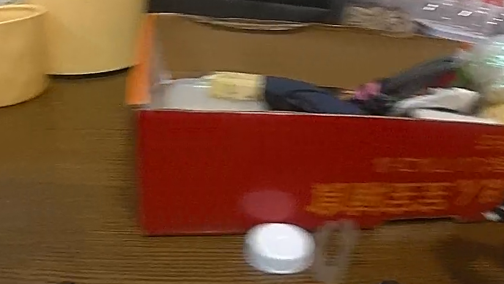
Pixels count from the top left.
With an aperture of 5 cm, is the gripper wide enough for the small white round cap at x=277, y=248?
Answer:
yes
Judging by the image, which way, down or up, should the small white round cap at x=277, y=248 go to reach the red cardboard box at x=209, y=171?
Answer:
up
